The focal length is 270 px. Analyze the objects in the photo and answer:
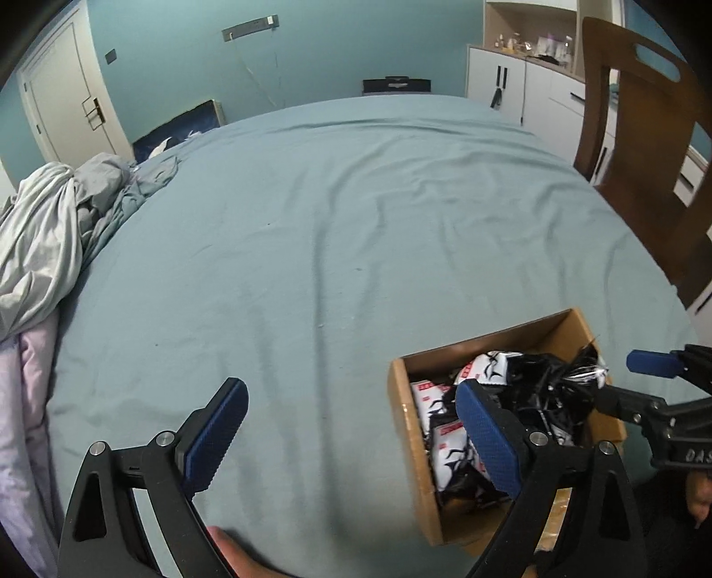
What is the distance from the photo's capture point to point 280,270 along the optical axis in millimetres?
316

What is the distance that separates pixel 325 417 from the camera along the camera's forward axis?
0.726 ft

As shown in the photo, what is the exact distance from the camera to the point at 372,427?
0.214m

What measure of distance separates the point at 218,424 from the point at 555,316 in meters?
0.240

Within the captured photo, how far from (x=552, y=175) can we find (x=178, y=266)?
0.709 metres

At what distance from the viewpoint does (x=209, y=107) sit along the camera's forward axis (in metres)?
1.156

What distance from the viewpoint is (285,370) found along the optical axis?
0.246 metres

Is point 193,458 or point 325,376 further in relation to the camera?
point 325,376

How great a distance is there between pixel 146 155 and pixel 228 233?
1.714m

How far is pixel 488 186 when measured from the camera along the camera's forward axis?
1.279 ft

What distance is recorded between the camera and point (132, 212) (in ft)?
1.522

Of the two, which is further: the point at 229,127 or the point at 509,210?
the point at 229,127

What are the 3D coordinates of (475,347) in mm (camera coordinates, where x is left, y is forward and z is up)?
(-92, 191, -33)

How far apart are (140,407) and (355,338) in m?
0.257

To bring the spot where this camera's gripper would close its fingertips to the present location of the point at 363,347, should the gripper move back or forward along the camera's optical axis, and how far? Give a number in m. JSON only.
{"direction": "forward", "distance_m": 0.126}

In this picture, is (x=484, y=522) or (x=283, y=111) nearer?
(x=484, y=522)

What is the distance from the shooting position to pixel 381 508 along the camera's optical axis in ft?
0.573

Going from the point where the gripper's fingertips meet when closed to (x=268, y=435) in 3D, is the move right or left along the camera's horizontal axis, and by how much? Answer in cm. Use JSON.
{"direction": "left", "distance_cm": 7.4}

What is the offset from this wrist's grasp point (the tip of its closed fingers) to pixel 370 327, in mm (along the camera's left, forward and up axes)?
(-18, 136, 12)

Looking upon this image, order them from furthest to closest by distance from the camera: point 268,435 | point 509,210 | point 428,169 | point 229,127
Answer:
point 229,127 > point 428,169 > point 509,210 > point 268,435

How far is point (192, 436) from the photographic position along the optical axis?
6.7 cm

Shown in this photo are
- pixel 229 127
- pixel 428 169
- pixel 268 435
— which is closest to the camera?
pixel 268 435

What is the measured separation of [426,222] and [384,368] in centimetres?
20.7

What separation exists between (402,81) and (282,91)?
722 mm

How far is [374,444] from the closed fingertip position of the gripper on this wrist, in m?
0.113

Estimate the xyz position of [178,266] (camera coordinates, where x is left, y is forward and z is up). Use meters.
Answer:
(0.254, 0.341, 0.054)

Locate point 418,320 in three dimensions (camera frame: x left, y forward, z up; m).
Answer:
(-0.065, 0.268, -0.017)
